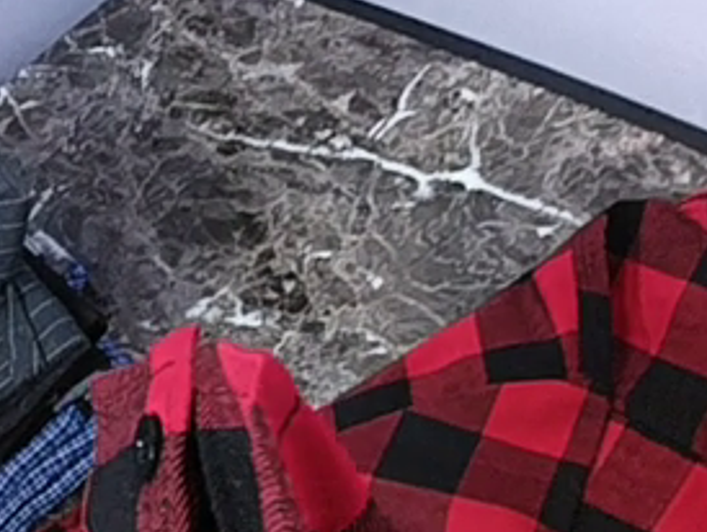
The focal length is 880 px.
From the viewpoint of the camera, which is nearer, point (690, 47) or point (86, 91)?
point (690, 47)

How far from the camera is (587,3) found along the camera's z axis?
50.6cm

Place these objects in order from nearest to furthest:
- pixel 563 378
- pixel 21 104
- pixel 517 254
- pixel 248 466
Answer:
pixel 248 466, pixel 563 378, pixel 517 254, pixel 21 104

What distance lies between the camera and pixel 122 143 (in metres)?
0.57

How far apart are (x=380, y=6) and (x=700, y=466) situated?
40.9 centimetres

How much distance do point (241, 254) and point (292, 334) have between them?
0.212 ft

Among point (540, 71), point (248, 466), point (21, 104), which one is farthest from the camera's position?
point (21, 104)

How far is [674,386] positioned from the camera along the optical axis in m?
0.39

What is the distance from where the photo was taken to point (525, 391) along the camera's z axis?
40.0cm

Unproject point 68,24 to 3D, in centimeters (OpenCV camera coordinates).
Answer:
(-24.8, -20.7, 72.0)

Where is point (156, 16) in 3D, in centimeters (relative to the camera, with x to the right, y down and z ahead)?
(-15.1, -19.0, 64.6)

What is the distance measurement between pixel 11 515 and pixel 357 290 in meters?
0.21

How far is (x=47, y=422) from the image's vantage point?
41.4 cm

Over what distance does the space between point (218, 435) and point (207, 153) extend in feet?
1.47

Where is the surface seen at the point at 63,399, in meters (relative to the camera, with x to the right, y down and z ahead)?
(-0.143, 0.068, 0.421)

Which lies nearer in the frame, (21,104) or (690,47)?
(690,47)

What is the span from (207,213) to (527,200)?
187mm

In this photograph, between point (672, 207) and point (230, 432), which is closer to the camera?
point (230, 432)

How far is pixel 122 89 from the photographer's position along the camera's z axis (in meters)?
0.60

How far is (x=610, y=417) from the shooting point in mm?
397

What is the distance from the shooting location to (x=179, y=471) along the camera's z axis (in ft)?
0.39

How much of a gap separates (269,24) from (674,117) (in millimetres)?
290

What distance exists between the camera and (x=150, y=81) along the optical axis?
23.60 inches
